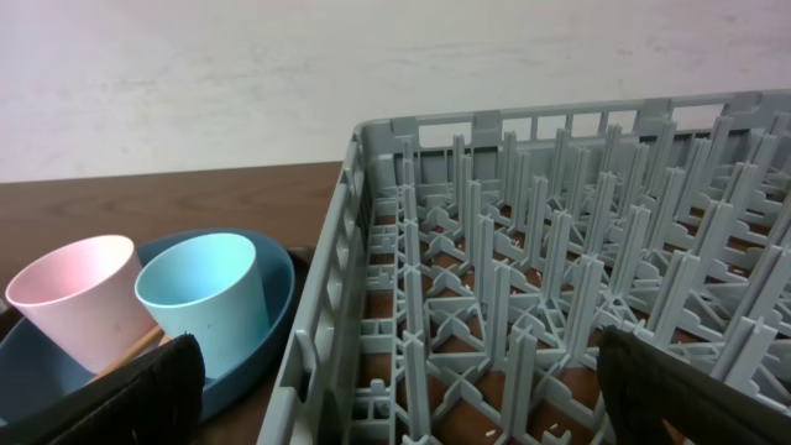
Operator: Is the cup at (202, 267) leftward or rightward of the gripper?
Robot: Left, I think.
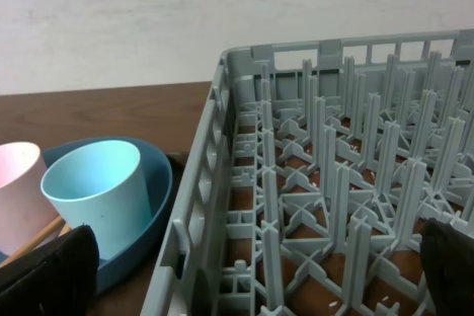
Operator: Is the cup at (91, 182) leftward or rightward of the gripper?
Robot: Left, I think.
